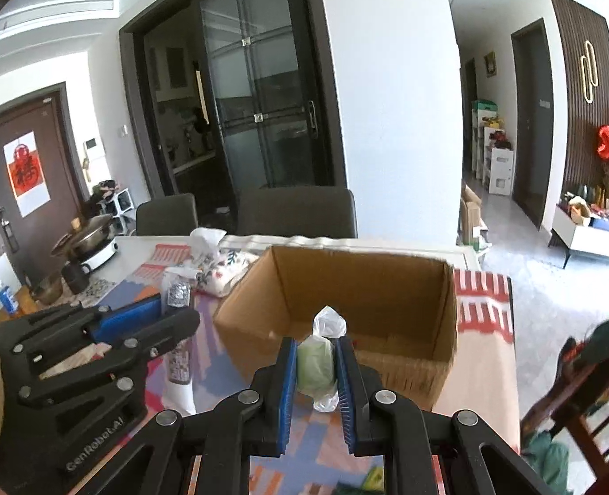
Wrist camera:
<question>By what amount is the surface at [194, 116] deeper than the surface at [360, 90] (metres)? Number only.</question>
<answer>1.74</answer>
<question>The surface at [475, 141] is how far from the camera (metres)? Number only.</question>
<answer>3.23</answer>
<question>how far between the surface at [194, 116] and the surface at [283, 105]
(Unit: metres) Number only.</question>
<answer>2.07</answer>
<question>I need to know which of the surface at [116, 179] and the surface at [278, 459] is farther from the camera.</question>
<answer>surface at [116, 179]</answer>
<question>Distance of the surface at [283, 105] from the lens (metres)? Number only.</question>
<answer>1.39</answer>
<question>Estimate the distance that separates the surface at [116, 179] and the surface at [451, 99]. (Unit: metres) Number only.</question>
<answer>2.52</answer>
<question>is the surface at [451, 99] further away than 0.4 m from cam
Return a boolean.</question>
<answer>True</answer>
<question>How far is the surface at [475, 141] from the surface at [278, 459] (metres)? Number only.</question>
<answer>4.32</answer>
